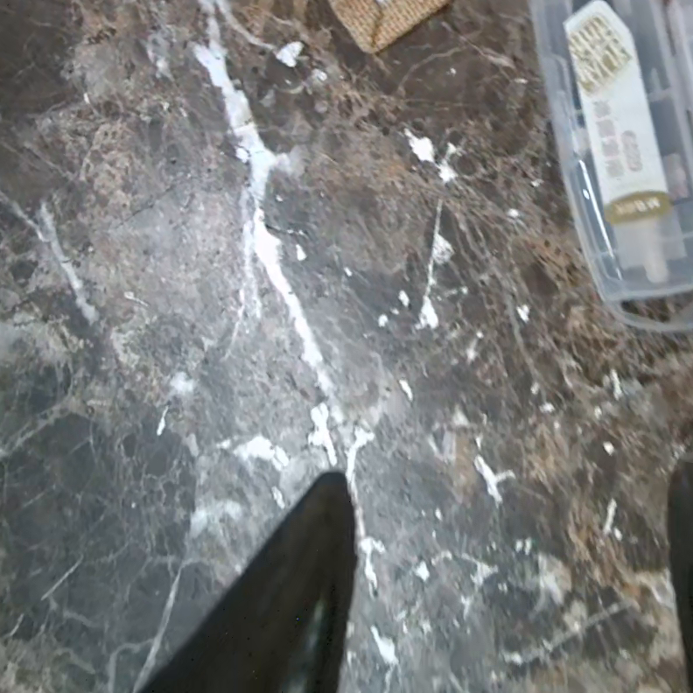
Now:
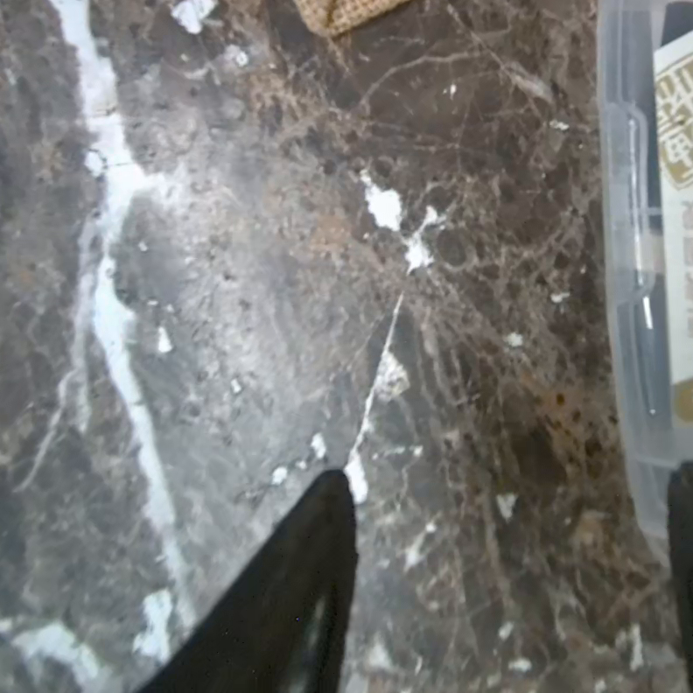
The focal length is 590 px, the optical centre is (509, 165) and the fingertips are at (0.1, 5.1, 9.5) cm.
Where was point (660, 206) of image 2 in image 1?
[581, 108]
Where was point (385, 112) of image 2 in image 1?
[414, 92]
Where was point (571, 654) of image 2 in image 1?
[577, 395]
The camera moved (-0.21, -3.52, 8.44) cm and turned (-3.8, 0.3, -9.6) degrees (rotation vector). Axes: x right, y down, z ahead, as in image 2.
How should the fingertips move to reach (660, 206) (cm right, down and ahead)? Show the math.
In image 1: (581, 108)
Lens distortion: small
Corrected for the turn = (581, 108) rotated by (3.8, -0.3, 9.6) degrees = (590, 81)
Parallax in y = 81 - 206 = -125 px
Pixels from centre = 81 - 165 = -84 px
Depth = (focal length * move down - pixels from centre * move ahead) / parallax = (590 * (-3.52) - (-84) * 8.44) / (-125) = (-2076.8 - (-708.96)) / (-125) = -1367.84 / (-125) = 10.9 cm
Right of the camera = (x - centre x) * depth / focal length = (660 - 509) * 10.9 / 590 = 2.8 cm
Down from the camera = (y - centre y) * depth / focal length = (206 - 165) * 10.9 / 590 = 0.8 cm
From the fingertips = (right, down, depth) - fingertips = (2.8, 0.8, 10.9) - (0.1, 5.1, 9.5) = (2.7, -4.3, 1.4) cm
Between the fingers? no
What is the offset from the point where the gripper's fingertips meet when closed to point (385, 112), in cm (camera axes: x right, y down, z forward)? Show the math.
In image 1: (414, 92)
Lens distortion: small
Corrected for the turn = (414, 92) rotated by (3.8, -0.3, 9.6) degrees = (427, 37)
Parallax in y = 37 - 112 = -75 px
Pixels from centre = 37 - 165 = -128 px
Depth = (focal length * move down - pixels from centre * move ahead) / parallax = (590 * (-3.52) - (-128) * 8.44) / (-75) = (-2076.8 - (-1080.32)) / (-75) = -996.48 / (-75) = 13.3 cm
Right of the camera = (x - centre x) * depth / focal length = (385 - 509) * 13.3 / 590 = -2.8 cm
Down from the camera = (y - centre y) * depth / focal length = (112 - 165) * 13.3 / 590 = -1.2 cm
From the fingertips = (right, down, depth) - fingertips = (-2.8, -1.2, 13.3) - (0.1, 5.1, 9.5) = (-2.9, -6.3, 3.8) cm
Between the fingers? no
